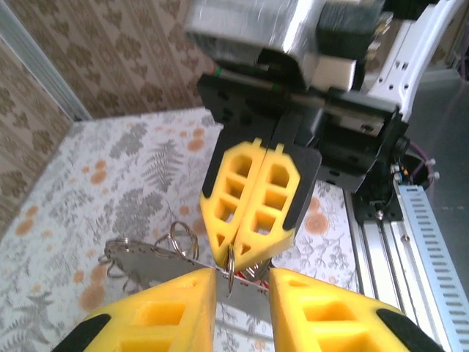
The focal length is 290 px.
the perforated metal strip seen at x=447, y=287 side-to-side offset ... Right by 11 in.
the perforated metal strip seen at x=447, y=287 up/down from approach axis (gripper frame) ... Down by 9 in.
